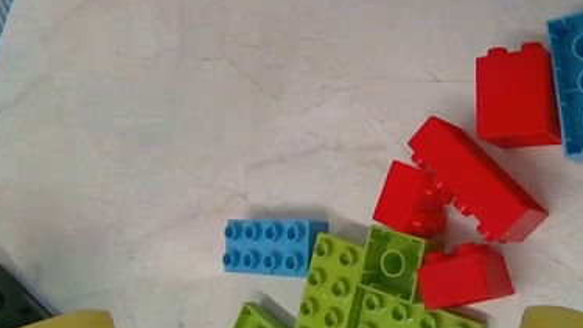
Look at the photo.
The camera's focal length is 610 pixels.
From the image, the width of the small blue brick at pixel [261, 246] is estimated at 0.03 m.
